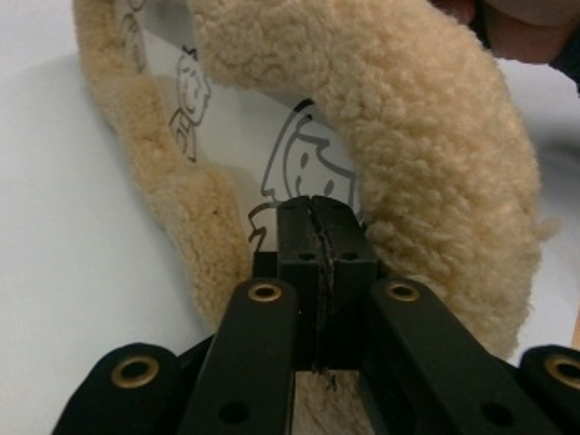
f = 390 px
Work out how far the surface at (241, 216) is from the surface at (167, 202). Tell me briefly.
Answer:
The surface at (241, 216) and the surface at (167, 202) sit about 3.7 centimetres from each other.
How far away from the viewer does the surface at (167, 202) sit? Tell me briefly.
Answer:
Measured from the camera, the surface at (167, 202) is 17.6 centimetres away.
Looking at this photo, what's the depth of the surface at (261, 82)? Tell me briefly.
Answer:
The camera sees the surface at (261, 82) at a depth of 11.7 centimetres.
If I'm looking through this camera, how far away is the surface at (198, 265)? Tell me briefly.
Answer:
The distance between the lens and the surface at (198, 265) is 16.0 centimetres.
